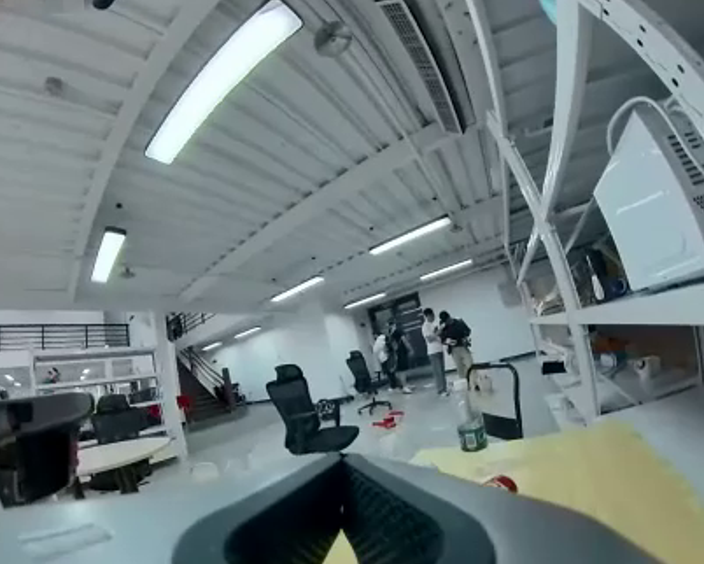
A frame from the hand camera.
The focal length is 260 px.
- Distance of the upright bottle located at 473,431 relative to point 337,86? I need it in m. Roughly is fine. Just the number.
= 2.1
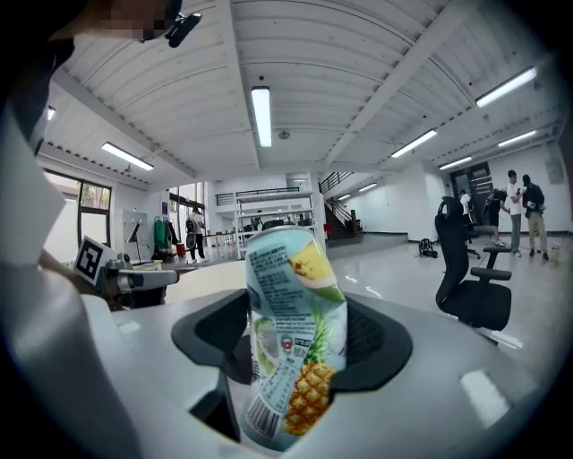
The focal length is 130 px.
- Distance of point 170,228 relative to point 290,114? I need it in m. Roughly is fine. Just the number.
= 5.0
